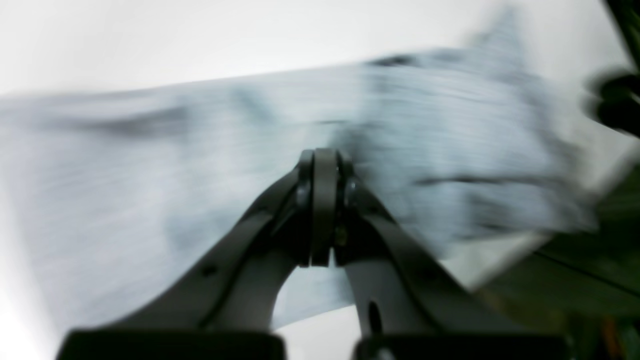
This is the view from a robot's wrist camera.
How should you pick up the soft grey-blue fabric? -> Pinch a fold gently and lift slowly.
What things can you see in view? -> Grey-blue fabric, a white surface, black gripper fingers, and blurry dark green and black shapes.
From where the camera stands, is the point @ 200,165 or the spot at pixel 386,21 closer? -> point @ 200,165
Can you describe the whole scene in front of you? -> A grey-blue piece of fabric, possibly a garment, is spread across a white surface, with its right side bunched up. My black gripper fingers reach in from the bottom of the view. The picture is blurry, and there are dark green and black shapes at the right side.
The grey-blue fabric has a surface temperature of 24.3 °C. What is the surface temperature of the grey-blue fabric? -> 24.3 °C
